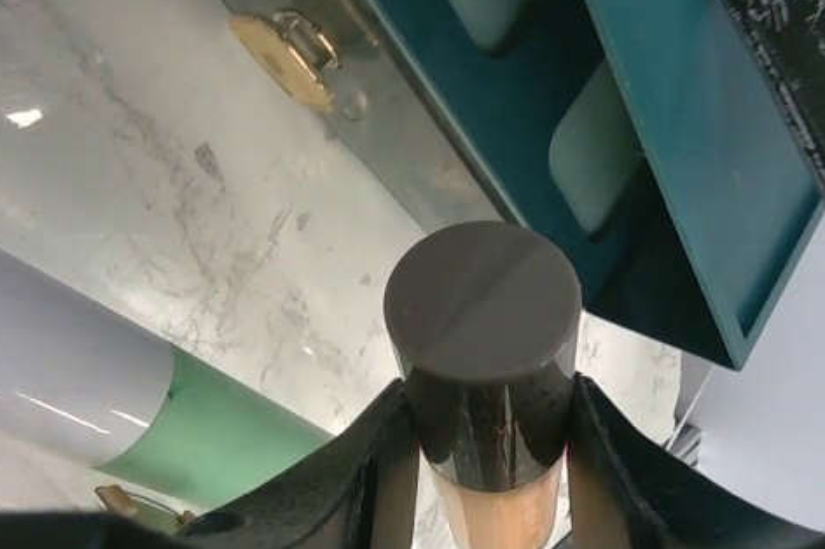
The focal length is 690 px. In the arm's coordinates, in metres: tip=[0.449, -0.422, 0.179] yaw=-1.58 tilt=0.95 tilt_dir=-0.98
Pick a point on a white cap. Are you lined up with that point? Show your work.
White cap: pixel (39, 366)
Spot straight below the gripper: (160, 242)
Offset right in the picture ≈ -0.071 m
Offset up in the picture ≈ 0.020 m, ignoring height (the point only appears below the landing spot because of the viewpoint)
Picture right, in the arm's axes = (cos(yaw), sin(yaw)) = (cos(-1.58), sin(-1.58)) = (-0.009, -1.000)
Picture up, in the arm's axes = (-sin(yaw), cos(yaw)) = (1.000, -0.009)
Move = offset right × picture right + offset up × picture up = -0.071 × (-0.009, -1.000) + 0.020 × (1.000, -0.009) = (0.021, 0.071) m
Goal = tip + move = (0.449, -0.422) + (0.021, 0.071) = (0.470, -0.351) m
Distance to move = √(0.021² + 0.071²) = 0.074 m
Lined up (within 0.02 m)? 0.074 ≥ 0.02, so no
